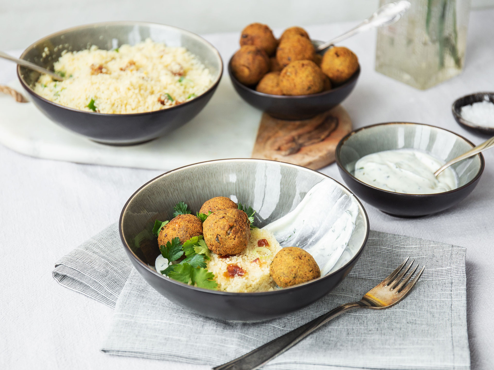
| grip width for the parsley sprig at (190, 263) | 4.9 cm. |
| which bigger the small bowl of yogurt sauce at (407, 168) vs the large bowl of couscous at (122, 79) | The large bowl of couscous. |
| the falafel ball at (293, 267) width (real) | 3.7 cm. |
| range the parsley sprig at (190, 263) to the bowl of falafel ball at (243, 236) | 4.6 cm. |
